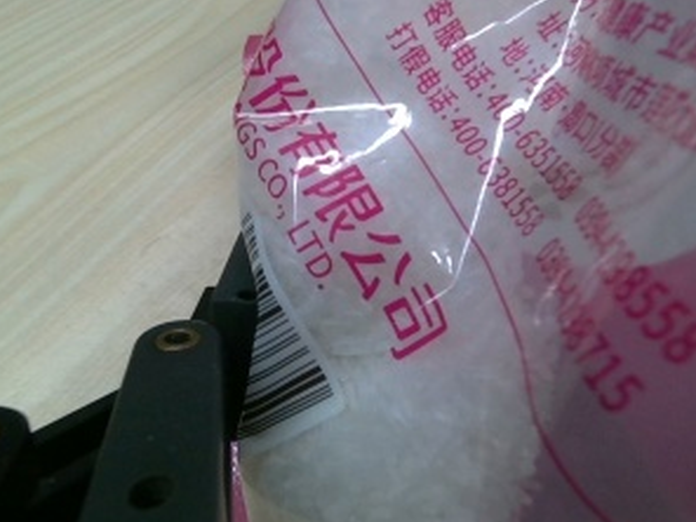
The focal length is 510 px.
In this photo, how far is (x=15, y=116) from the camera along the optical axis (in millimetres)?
207

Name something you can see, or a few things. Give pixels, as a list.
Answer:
- full bag (499,271)

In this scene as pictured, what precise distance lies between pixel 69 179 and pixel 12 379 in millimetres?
79

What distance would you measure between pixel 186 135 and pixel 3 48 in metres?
0.103

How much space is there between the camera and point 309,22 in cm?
12.6

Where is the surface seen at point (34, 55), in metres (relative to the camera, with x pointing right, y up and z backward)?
(-0.144, 0.094, -0.229)

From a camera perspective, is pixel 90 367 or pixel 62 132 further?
pixel 62 132

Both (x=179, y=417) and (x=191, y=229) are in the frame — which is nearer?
(x=179, y=417)

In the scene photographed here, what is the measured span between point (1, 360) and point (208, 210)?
3.26 inches

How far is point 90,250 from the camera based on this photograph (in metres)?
0.177

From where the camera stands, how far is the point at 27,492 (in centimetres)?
5.0

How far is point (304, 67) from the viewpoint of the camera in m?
0.126

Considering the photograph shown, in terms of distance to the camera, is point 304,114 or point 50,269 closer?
point 304,114

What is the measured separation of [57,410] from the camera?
5.79 inches

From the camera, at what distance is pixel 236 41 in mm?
251

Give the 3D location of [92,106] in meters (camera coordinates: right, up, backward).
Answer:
(-0.109, 0.066, -0.215)

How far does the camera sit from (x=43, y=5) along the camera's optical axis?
0.250 m

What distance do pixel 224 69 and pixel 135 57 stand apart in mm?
42
